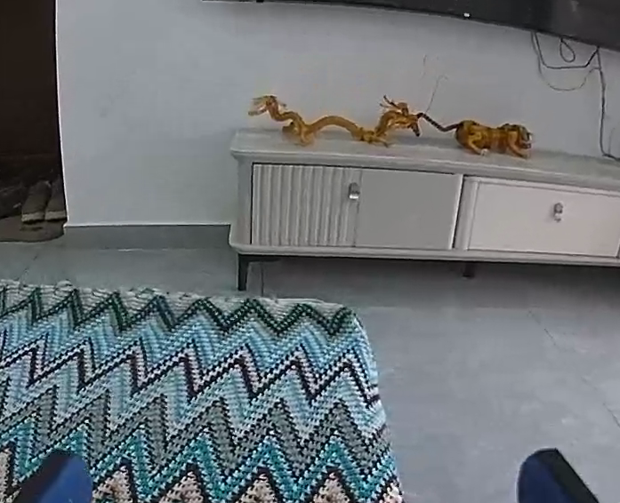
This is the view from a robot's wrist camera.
Can you tell how far the blanket near (91, 381) is from the camera in cm?
38.6 cm
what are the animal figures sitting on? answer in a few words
a low white cabinet
how far away is the spot at (353, 401) from the blanket near (91, 381)
(Unit: cm)
20.0 cm
Depth estimate for the spot at (482, 59), please. (Unit: cm)
163.2 cm
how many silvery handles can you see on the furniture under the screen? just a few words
two handles
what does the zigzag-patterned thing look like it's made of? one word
yarn
What is the depth value of the spot at (294, 387) in cm?
39.6 cm
